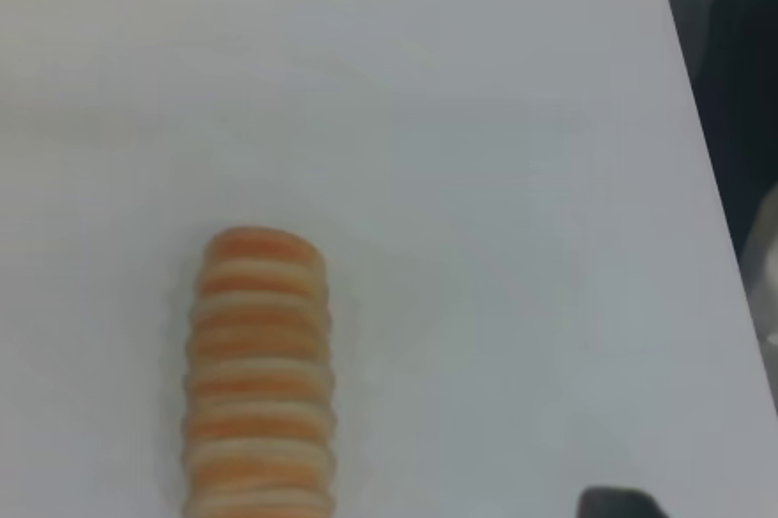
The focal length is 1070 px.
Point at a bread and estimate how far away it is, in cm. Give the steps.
Pixel: (259, 430)
Edge pixels: (188, 394), (331, 394)
Apparent size = 331 - 188 = 143 px
Physical size ≈ 5.9 cm
Distance from the camera = focal length × physical size / apparent size = 1070 × 5.9 / 143 = 44.1 cm
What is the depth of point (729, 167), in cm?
72.4
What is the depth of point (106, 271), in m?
0.491
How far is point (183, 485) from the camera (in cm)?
45.2
